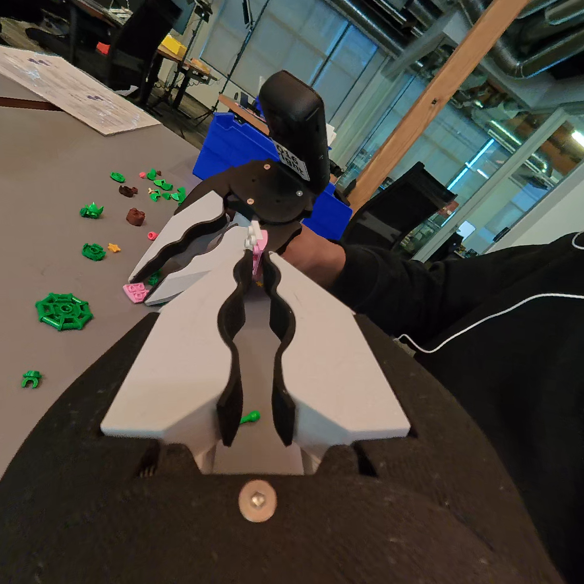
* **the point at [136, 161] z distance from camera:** 42.7 centimeters
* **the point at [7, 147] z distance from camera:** 26.9 centimeters
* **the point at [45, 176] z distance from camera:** 27.3 centimeters
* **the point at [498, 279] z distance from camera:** 40.5 centimeters
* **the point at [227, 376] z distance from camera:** 7.5 centimeters
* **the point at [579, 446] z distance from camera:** 25.5 centimeters
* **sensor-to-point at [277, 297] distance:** 10.3 centimeters
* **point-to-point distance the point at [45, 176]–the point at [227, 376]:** 31.7 centimeters
